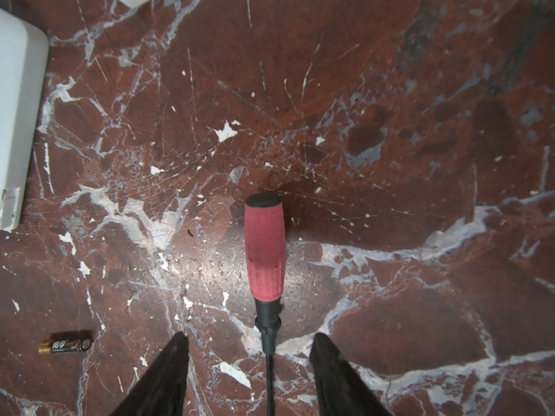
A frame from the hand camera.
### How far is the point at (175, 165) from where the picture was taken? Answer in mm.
Around 136 mm.

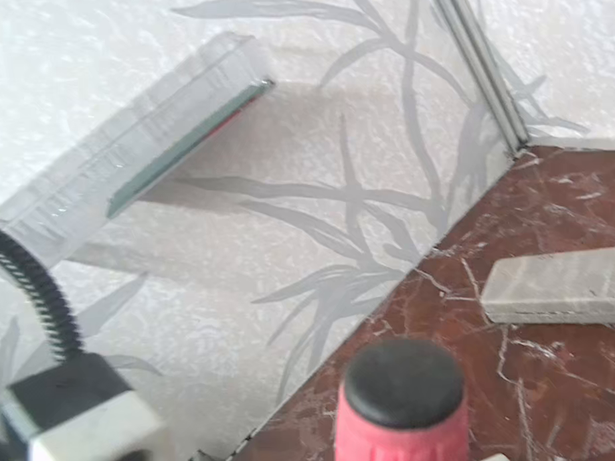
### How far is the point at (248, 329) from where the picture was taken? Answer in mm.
Around 728 mm.

